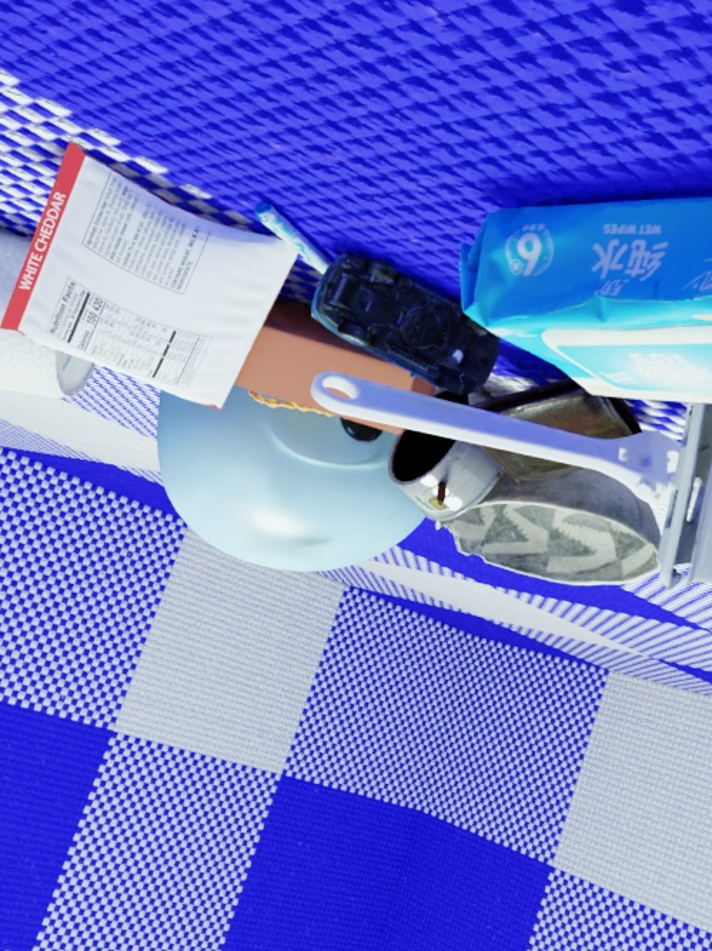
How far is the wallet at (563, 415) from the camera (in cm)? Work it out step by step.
Edge pixels: (486, 451), (636, 417)
Real size ≈ 10.5 cm
Apparent size = √((636 − 486)² + (451 − 417)²) = 154 px
Focal length ≈ 1310 px
Depth = focal length × real size / apparent size = 1310 × 10.5 / 154 = 89.3 cm
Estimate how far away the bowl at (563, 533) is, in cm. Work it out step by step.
Edge pixels: (443, 526), (658, 528)
Real size ≈ 17.1 cm
Apparent size = √((658 − 443)² + (528 − 526)²) = 215 px
Depth = focal length × real size / apparent size = 1310 × 17.1 / 215 = 104.2 cm
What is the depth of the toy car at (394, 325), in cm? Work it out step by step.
Edge pixels: (320, 277), (494, 366)
Real size ≈ 11.8 cm
Apparent size = √((494 − 320)² + (366 − 277)²) = 195 px
Depth = focal length × real size / apparent size = 1310 × 11.8 / 195 = 79.3 cm
